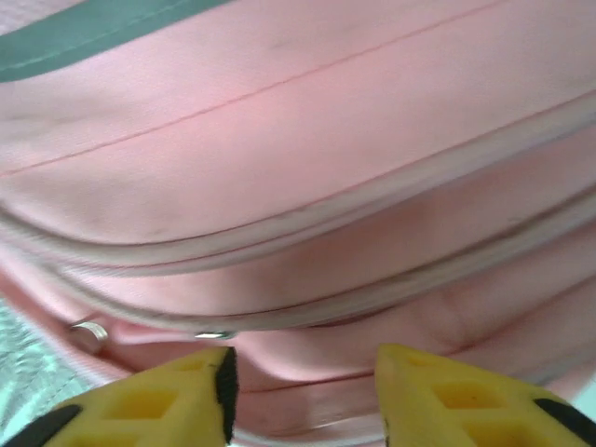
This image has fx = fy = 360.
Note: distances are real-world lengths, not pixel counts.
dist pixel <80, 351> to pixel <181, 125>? The distance is about 8.0 centimeters.
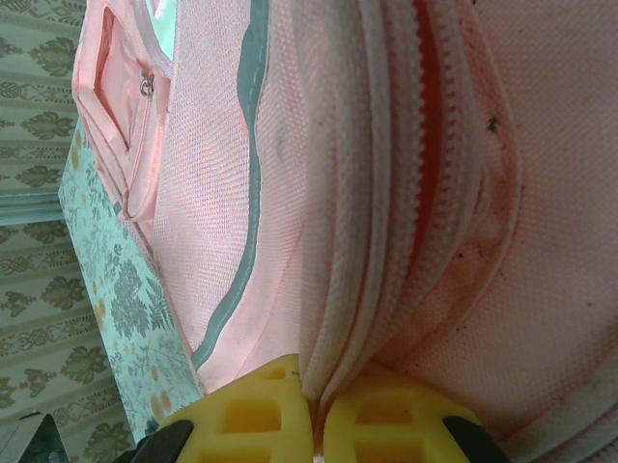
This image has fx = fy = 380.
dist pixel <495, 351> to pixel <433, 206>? The distance is about 3.3 centimeters.
